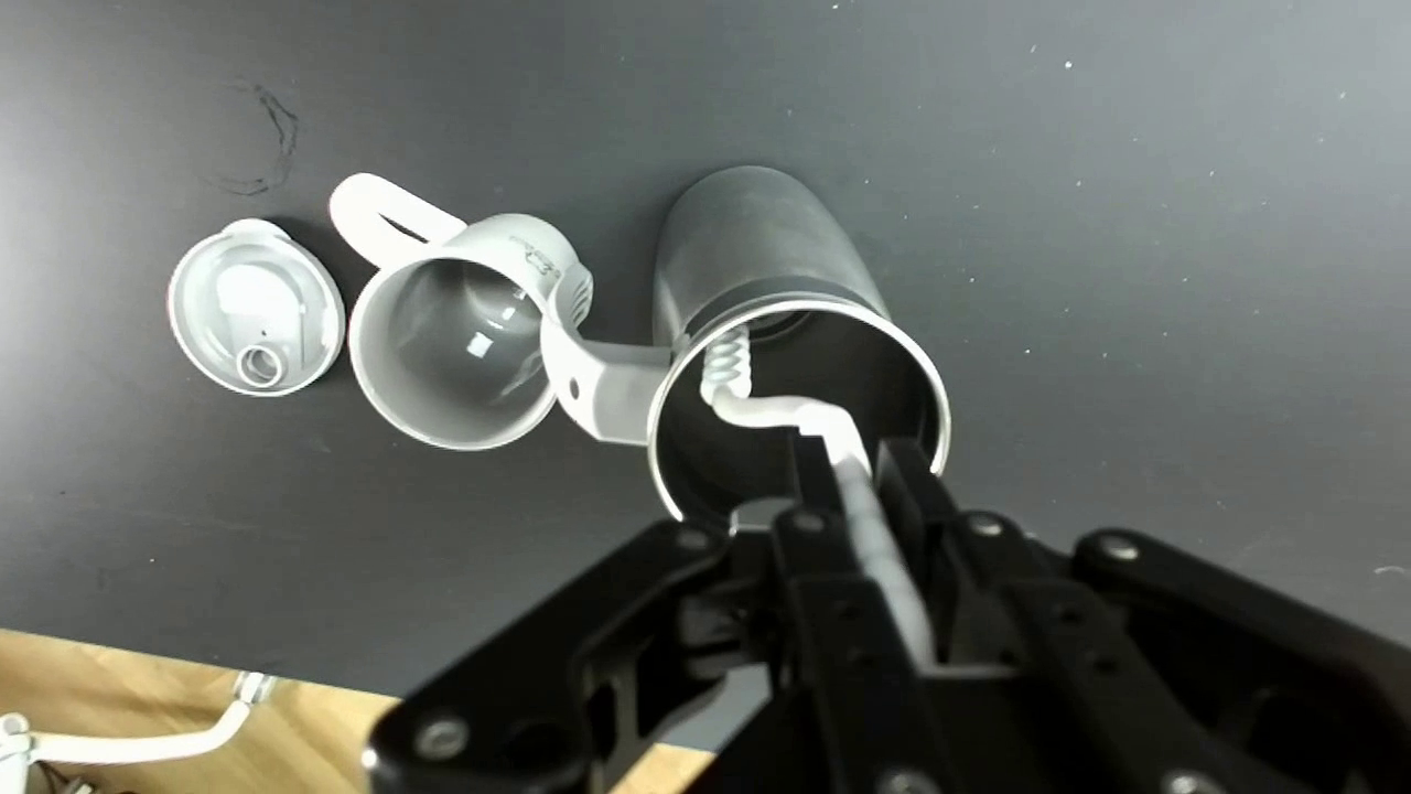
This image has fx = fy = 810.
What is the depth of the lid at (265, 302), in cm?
44.7
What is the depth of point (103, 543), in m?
0.50
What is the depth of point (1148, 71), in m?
0.41
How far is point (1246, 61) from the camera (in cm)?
40.6
